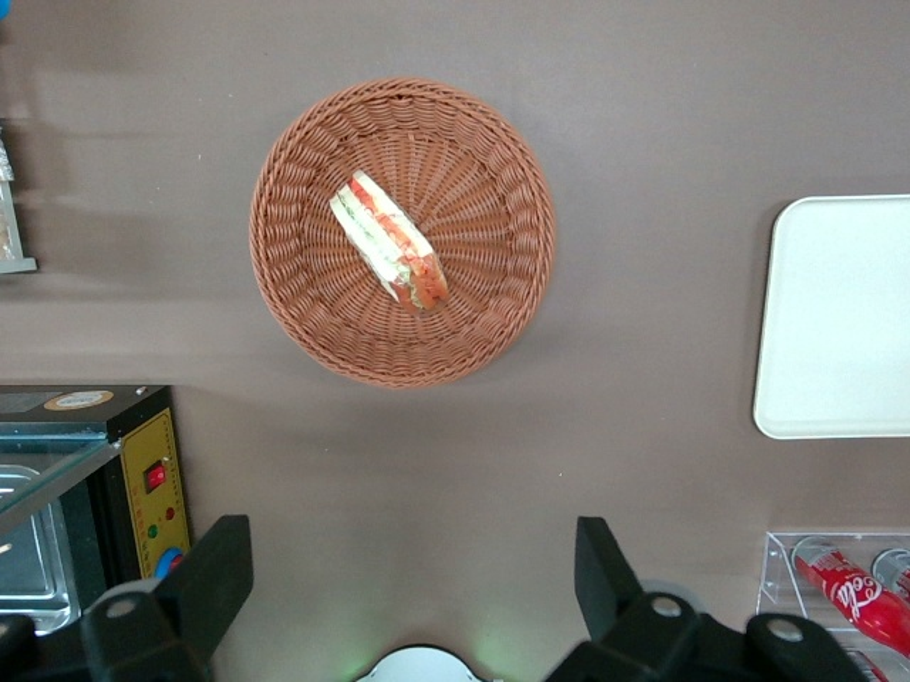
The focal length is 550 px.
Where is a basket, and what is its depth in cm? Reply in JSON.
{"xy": [447, 157], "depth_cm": 55.2}
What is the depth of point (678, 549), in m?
0.666
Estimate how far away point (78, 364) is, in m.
0.622
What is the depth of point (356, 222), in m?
0.510
